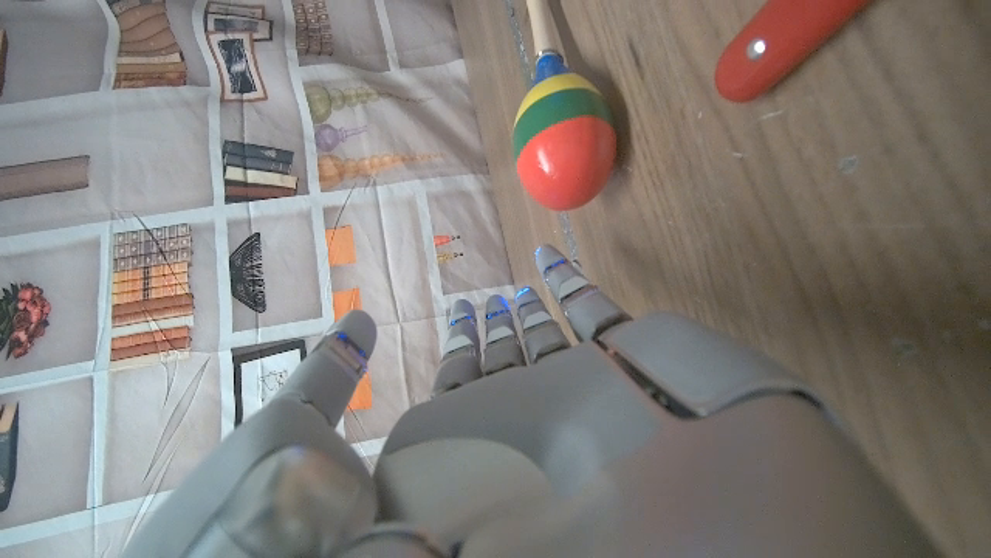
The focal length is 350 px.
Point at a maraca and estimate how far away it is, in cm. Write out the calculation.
Location: (562, 126)
Edge pixels: (521, 105), (606, 105)
Size in pixels = 606 - 521 = 85 px
Actual size ~ 4.3 cm
Distance from the camera = focal length * actual size / size in pixels = 350 * 4.3 / 85 = 17.7 cm
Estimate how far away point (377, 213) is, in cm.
53.3
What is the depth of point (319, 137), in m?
0.55
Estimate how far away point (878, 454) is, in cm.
9.7
